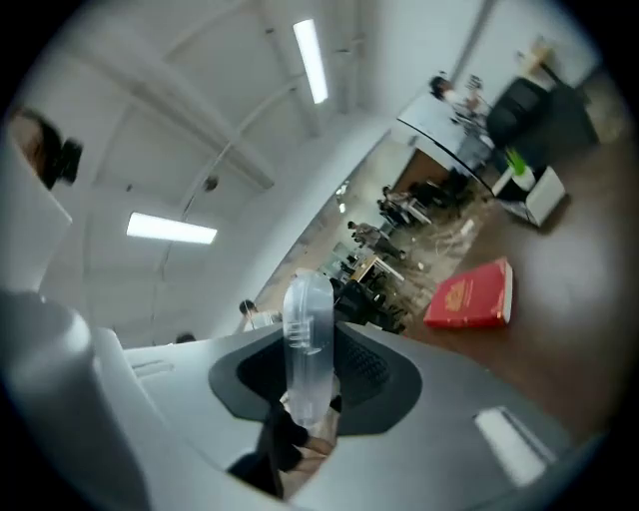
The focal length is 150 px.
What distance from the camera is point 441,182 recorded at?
3.092 meters

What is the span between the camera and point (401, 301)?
2.220 metres

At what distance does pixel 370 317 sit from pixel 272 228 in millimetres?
2557

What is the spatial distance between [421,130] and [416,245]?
250.2 cm

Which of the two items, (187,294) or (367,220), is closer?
(187,294)

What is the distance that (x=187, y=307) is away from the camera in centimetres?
342.6

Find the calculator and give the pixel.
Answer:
[308, 334]

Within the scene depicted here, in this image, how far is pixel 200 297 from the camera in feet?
11.197

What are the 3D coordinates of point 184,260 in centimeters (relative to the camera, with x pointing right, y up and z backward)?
(-289.3, -19.9, -255.8)

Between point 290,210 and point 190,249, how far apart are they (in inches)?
88.98

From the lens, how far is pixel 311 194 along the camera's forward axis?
2906 millimetres

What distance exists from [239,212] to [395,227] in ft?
16.752

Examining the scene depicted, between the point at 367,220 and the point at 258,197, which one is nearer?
the point at 258,197

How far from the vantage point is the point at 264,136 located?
2.143m

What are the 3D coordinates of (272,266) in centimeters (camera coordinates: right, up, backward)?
(-100.8, -32.0, -304.5)

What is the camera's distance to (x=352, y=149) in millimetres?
2748

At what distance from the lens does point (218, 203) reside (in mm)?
2418

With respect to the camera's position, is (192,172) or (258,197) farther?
(258,197)
